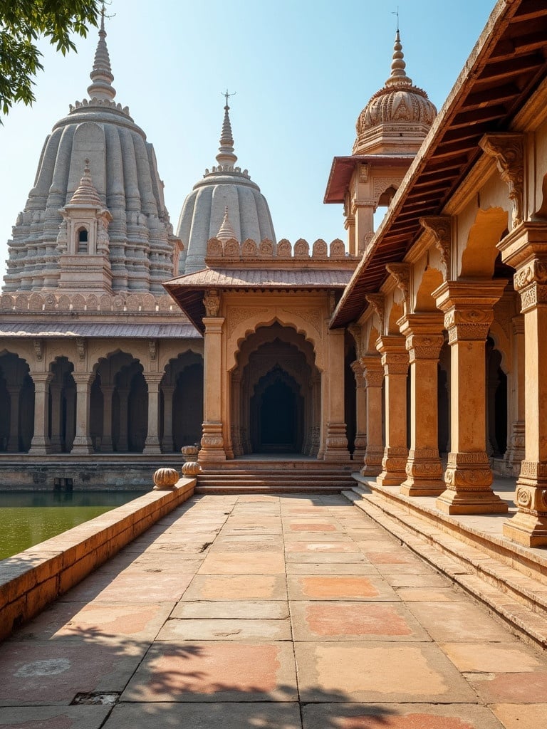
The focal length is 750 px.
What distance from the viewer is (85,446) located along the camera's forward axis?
24.6 metres

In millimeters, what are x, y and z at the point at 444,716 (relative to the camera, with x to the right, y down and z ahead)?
(786, 1622, 3473)

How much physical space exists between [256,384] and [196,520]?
559 inches

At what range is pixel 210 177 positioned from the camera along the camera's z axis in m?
50.2

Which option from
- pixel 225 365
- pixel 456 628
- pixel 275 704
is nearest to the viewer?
pixel 275 704

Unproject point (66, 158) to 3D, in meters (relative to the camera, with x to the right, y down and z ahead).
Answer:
(-10.50, -10.47, 38.28)

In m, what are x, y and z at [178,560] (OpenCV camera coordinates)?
(-0.97, 2.00, 7.68)

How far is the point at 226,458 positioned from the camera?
17.5 m

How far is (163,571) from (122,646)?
97.3 inches

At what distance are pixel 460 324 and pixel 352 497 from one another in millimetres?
6678

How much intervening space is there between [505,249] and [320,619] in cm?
337

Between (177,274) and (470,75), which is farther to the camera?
(177,274)

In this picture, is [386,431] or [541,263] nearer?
[541,263]

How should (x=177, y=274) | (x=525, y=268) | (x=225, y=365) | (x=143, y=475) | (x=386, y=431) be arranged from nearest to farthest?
(x=525, y=268)
(x=386, y=431)
(x=225, y=365)
(x=143, y=475)
(x=177, y=274)

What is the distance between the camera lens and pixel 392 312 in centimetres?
1246

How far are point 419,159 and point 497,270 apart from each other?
560cm

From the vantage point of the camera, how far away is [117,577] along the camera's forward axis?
682 cm

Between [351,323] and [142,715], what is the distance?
14383 mm

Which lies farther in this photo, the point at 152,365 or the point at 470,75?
the point at 152,365

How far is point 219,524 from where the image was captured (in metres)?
10.7

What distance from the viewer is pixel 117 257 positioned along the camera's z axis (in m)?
35.9

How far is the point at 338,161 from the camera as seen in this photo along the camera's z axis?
19.4 m

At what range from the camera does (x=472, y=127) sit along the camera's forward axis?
639 centimetres
